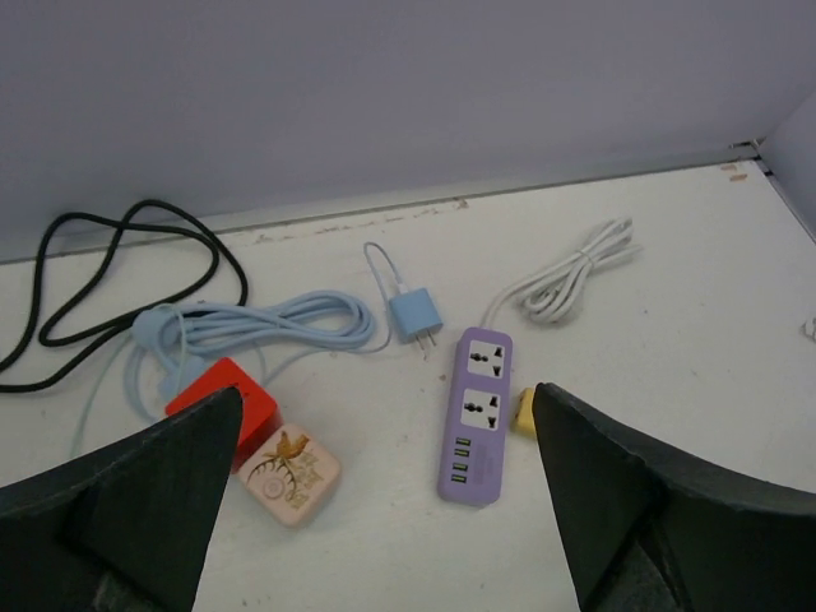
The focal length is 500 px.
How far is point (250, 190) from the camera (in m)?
0.534
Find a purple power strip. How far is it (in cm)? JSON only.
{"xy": [480, 411], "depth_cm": 44.9}
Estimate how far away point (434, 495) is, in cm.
43.4
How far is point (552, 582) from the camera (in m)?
0.414
